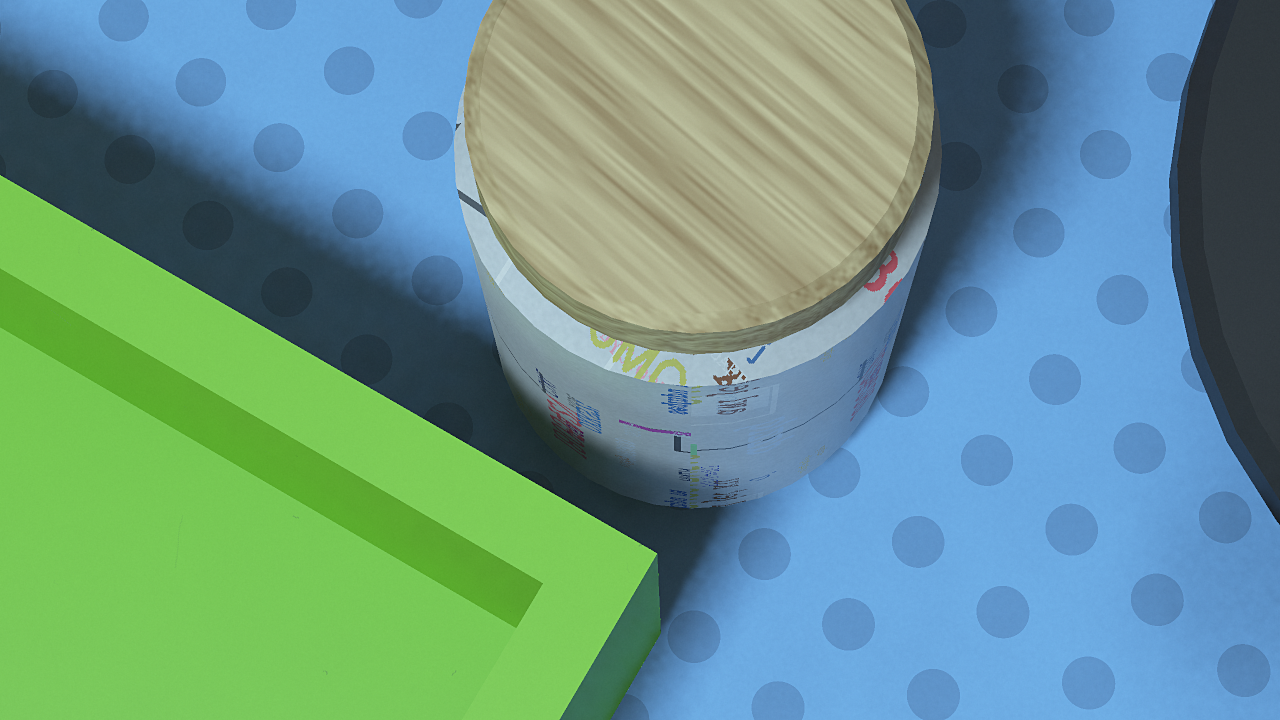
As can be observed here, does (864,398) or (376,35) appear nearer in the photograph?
(864,398)

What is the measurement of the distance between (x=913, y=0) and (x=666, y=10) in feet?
0.408

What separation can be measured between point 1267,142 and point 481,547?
146 mm

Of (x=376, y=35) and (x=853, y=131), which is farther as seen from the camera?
(x=376, y=35)

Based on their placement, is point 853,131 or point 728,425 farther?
point 728,425

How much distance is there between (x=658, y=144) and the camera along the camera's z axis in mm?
361

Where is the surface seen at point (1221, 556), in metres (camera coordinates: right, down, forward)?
(0.087, 0.029, 0.462)

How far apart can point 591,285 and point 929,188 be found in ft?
0.157

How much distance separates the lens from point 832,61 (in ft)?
1.190

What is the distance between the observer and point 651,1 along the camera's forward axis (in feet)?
1.196

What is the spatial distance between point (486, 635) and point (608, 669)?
0.168ft

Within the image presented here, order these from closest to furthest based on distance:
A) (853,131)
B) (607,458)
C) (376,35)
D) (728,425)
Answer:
(853,131) < (728,425) < (607,458) < (376,35)

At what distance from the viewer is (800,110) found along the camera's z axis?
361 millimetres

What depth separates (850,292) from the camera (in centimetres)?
36.6

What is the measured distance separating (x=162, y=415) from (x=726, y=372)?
0.115m

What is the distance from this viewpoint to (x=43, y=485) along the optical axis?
0.463 meters

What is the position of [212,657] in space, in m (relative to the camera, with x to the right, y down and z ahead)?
(-0.063, 0.044, 0.457)

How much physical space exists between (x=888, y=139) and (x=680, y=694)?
125 mm

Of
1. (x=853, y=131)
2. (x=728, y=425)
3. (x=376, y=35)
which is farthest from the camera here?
(x=376, y=35)

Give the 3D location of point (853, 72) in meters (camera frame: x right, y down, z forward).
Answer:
(0.025, -0.034, 0.362)

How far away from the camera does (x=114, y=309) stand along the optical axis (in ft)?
1.295

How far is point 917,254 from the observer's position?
1.247 feet

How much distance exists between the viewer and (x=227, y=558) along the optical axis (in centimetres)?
46.0
